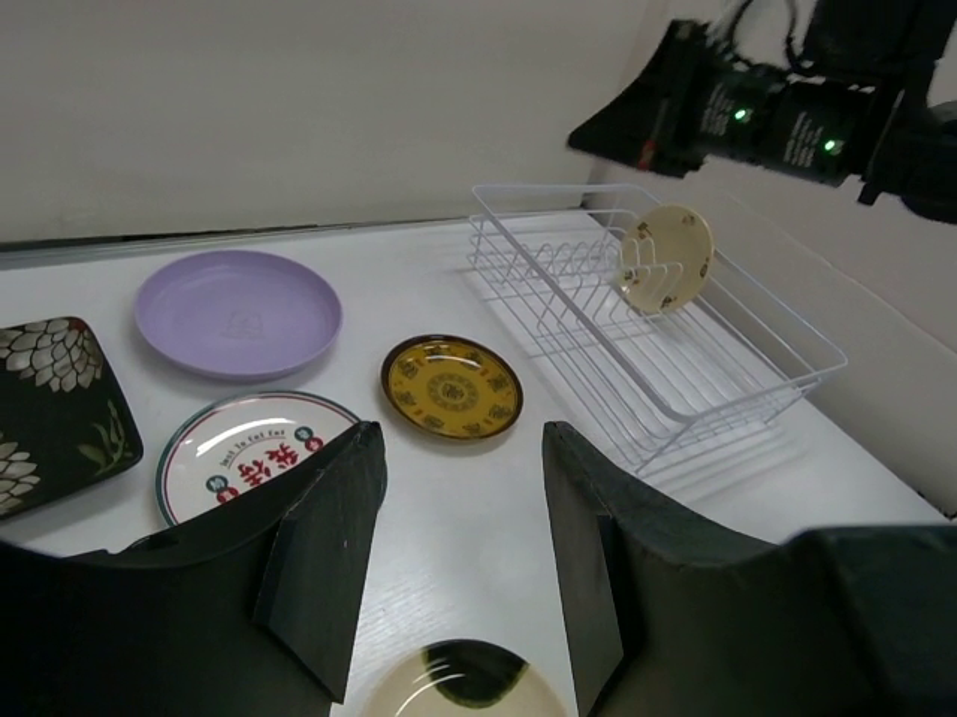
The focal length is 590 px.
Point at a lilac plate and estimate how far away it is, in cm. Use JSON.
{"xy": [231, 314], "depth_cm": 60.8}
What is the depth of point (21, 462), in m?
0.432
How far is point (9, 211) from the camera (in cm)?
58.9
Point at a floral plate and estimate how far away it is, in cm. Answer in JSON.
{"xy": [68, 429], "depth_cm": 46.0}
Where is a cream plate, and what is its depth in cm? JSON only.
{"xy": [669, 250], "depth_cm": 79.2}
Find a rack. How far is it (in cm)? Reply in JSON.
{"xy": [676, 366], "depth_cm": 76.7}
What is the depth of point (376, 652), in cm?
41.1
